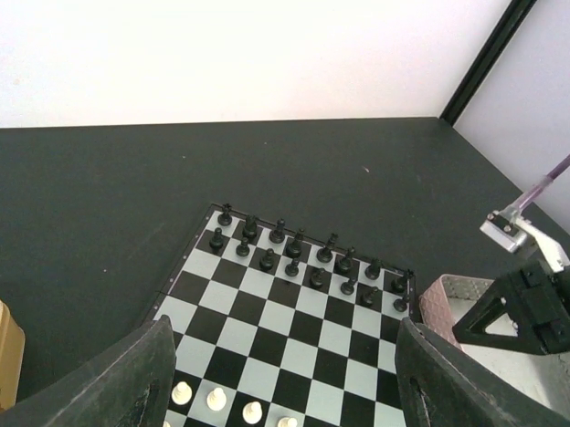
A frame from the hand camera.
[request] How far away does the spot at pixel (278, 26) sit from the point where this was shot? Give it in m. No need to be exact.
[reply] 0.54 m
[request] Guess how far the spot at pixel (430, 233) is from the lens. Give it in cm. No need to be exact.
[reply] 53 cm
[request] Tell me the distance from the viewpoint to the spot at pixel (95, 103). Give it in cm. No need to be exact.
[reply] 52 cm
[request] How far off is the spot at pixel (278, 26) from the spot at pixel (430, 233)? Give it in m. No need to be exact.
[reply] 0.39 m
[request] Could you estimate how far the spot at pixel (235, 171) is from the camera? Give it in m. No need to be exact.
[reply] 0.52 m
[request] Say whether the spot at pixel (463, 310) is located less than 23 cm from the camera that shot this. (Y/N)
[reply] N
